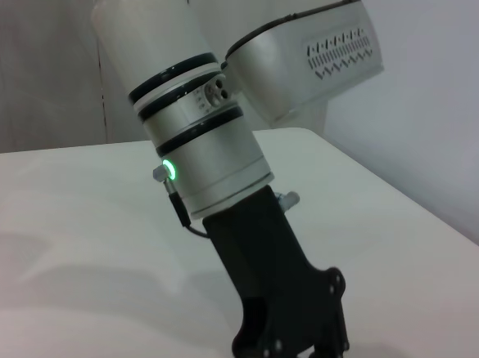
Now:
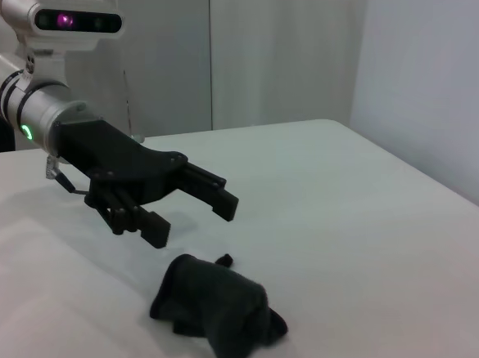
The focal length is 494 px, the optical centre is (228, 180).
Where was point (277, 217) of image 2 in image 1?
hidden
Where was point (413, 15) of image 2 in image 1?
[389, 28]
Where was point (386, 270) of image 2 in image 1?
[353, 293]
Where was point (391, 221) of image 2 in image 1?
[361, 240]
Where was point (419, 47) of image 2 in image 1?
[394, 60]
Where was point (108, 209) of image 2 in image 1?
moved
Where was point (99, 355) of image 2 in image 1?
out of view
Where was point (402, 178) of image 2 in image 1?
[374, 193]
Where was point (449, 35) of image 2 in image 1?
[424, 50]
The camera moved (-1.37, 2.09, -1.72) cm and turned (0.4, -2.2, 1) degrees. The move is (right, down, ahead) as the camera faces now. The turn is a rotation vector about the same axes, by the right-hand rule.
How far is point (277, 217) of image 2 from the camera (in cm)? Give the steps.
Same point in image 1: hidden, so can't triangulate
Estimated depth ≈ 55.9 cm
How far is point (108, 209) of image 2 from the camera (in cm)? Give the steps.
Same point in image 1: it moved, so can't triangulate
Estimated depth ≈ 38.0 cm
